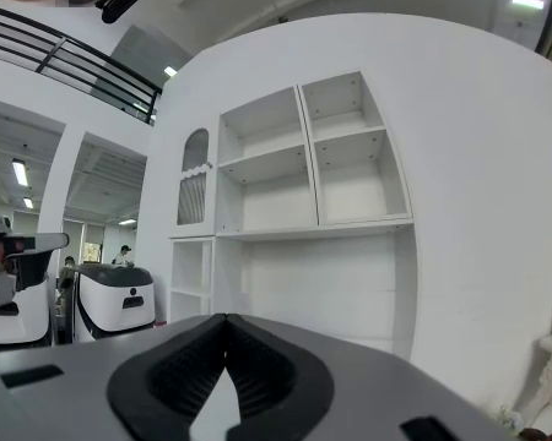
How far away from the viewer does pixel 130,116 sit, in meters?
approx. 1.58m
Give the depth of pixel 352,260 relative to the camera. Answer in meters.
approx. 0.79m
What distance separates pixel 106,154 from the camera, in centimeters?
approx. 171cm
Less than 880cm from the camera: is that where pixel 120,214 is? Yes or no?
yes
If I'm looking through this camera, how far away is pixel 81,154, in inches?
approx. 61in
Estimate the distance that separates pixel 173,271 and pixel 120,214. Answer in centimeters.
approx. 539cm
